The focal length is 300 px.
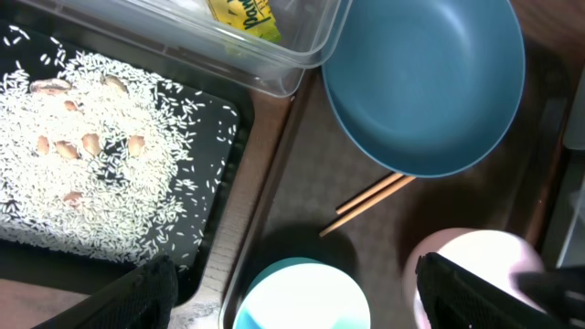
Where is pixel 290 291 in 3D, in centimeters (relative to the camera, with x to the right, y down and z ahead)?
(-0.5, 12.3, 28.8)

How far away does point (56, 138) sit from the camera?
0.241 metres

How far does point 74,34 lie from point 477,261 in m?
0.402

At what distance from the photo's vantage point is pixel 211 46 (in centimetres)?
23.2

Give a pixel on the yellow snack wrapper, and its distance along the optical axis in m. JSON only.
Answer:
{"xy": [243, 16], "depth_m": 0.240}

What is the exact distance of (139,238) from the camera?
261 millimetres

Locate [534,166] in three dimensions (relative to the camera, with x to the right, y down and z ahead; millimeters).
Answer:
(284, 2, 349)

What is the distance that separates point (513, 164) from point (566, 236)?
0.094m

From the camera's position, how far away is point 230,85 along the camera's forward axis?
0.269 m

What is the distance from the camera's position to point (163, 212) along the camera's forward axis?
0.867 feet

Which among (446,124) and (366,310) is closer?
(366,310)

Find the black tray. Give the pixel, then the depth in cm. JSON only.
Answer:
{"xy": [224, 119], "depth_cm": 27.2}

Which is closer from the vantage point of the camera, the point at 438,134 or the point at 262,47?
the point at 262,47

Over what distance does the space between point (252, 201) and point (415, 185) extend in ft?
0.568

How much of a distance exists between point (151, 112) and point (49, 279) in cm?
15.7

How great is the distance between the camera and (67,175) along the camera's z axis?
0.244 m

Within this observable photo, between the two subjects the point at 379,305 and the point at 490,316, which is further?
the point at 379,305

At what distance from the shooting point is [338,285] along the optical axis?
27.7 centimetres

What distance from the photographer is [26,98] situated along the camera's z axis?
23.6 cm
